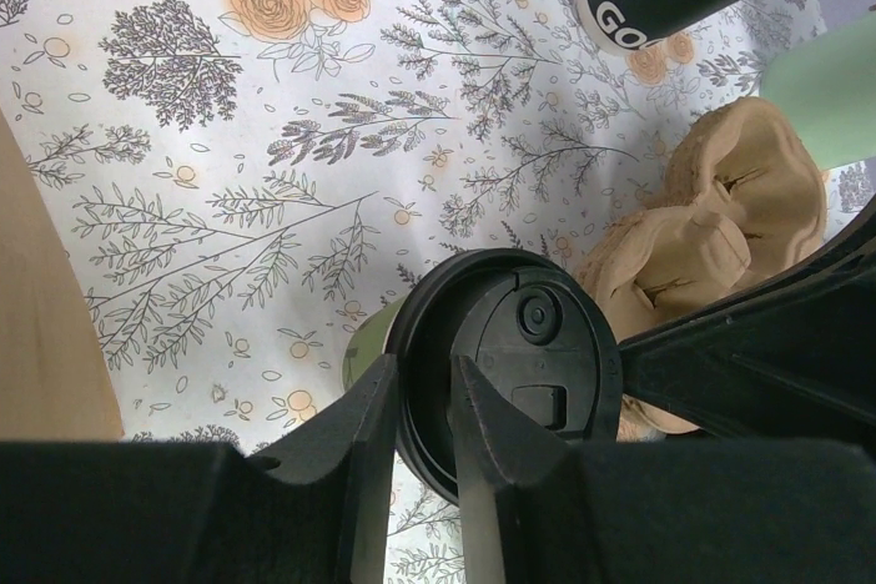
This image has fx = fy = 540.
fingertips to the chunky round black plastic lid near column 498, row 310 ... 29 mm
